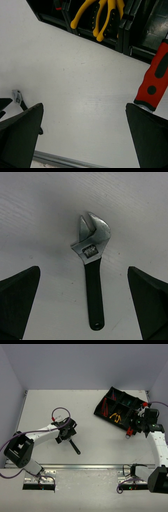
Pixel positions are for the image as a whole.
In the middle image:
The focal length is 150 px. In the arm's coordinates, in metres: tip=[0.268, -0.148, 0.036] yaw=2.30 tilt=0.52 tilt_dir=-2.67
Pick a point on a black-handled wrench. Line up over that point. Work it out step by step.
Black-handled wrench: at (92, 285)
Going straight down, the gripper lands at: (80, 257)
Gap right in the image ≈ 0.016 m
Gap up in the image ≈ -0.044 m
Image right, in the arm's axes = (cos(yaw), sin(yaw)) = (cos(2.30), sin(2.30)) = (-0.666, 0.746)
Image up, in the arm's axes = (-sin(yaw), cos(yaw)) = (-0.746, -0.666)
Move = gap right × image right + gap up × image up = 0.016 × (-0.666, 0.746) + (-0.044) × (-0.746, -0.666) = (0.022, 0.041) m
Goal = tip + move = (0.268, -0.148) + (0.022, 0.041) = (0.290, -0.107) m
Length of the move = √(0.022² + 0.041²) = 0.047 m
Lined up before moving (within 0.02 m)? 0.047 ≥ 0.02, so no
